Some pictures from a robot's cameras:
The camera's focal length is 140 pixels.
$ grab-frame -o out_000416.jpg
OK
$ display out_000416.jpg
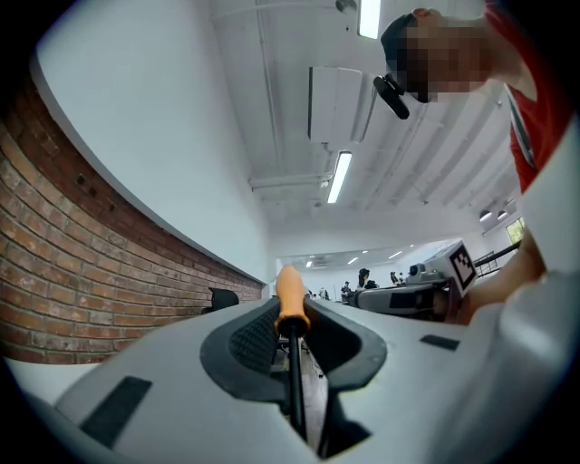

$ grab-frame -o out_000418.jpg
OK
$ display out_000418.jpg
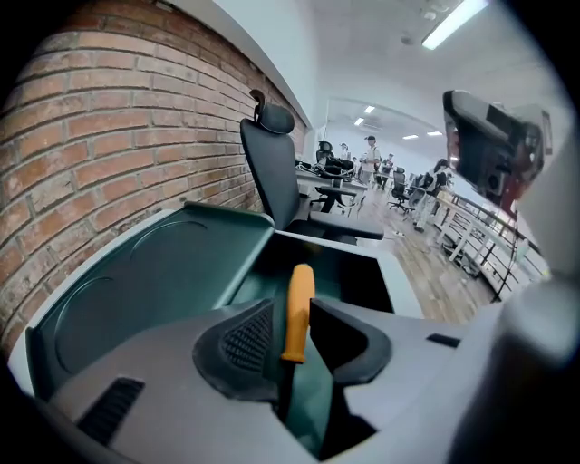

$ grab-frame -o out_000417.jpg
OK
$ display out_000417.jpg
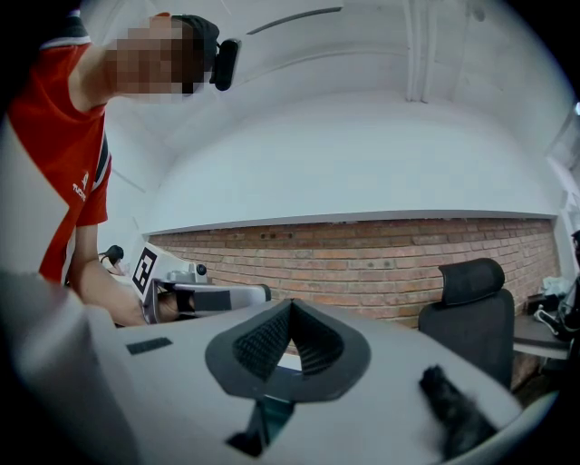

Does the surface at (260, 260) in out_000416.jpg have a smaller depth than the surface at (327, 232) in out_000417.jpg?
No.
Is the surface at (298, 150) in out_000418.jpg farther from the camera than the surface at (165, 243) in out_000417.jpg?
Yes.
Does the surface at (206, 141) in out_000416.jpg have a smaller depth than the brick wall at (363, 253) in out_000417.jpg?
No.
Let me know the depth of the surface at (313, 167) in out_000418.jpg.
~4.2 ft.
